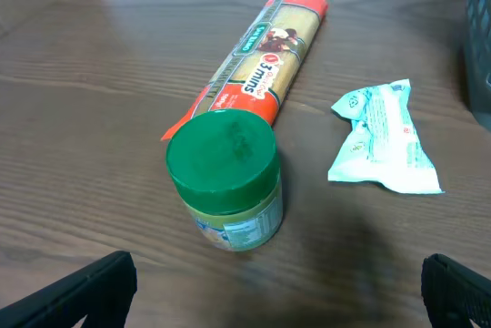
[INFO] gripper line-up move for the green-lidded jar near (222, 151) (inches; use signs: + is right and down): [-1.2, -0.1]
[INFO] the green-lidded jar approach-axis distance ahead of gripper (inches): 3.4
